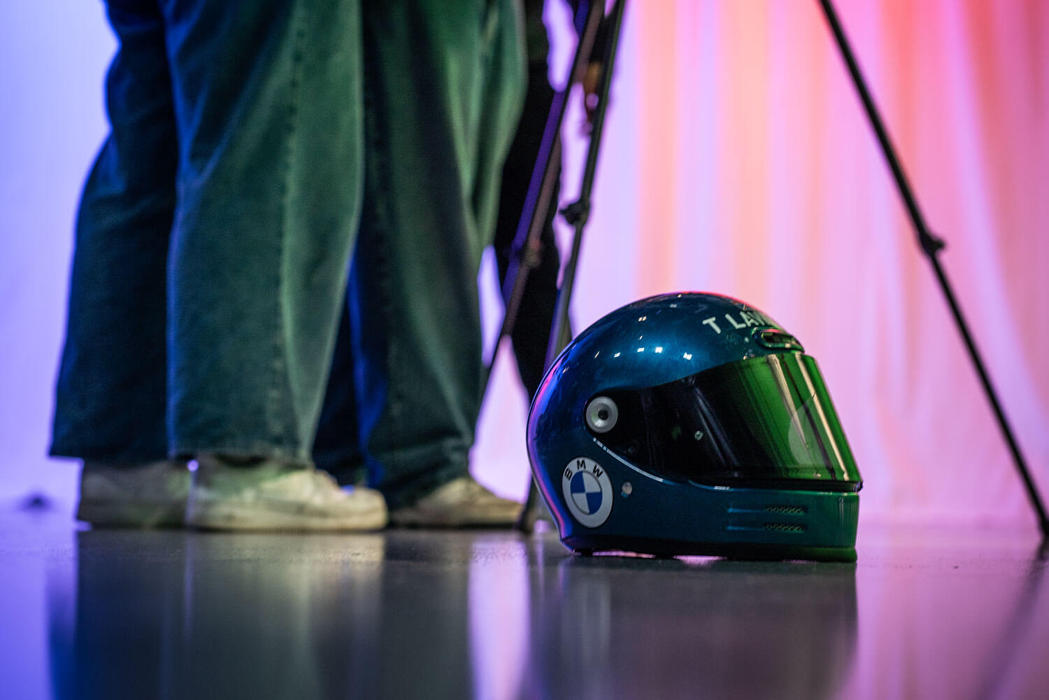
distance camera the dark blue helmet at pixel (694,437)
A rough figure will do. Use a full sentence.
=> The range from the camera to the dark blue helmet at pixel (694,437) is 143 cm.
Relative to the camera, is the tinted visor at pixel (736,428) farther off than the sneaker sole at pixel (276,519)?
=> Nope.
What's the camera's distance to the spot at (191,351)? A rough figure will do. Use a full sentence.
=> In this image, the depth of the spot at (191,351) is roughly 186 cm.
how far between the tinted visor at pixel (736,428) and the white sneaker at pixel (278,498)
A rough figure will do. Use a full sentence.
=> The distance of the tinted visor at pixel (736,428) from the white sneaker at pixel (278,498) is about 69 cm.
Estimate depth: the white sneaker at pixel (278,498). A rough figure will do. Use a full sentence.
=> Measured from the camera, the white sneaker at pixel (278,498) is 187 cm away.
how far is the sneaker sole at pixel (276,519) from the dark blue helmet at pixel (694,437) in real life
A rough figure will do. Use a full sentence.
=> Between the dark blue helmet at pixel (694,437) and the sneaker sole at pixel (276,519), the distance is 67 cm.
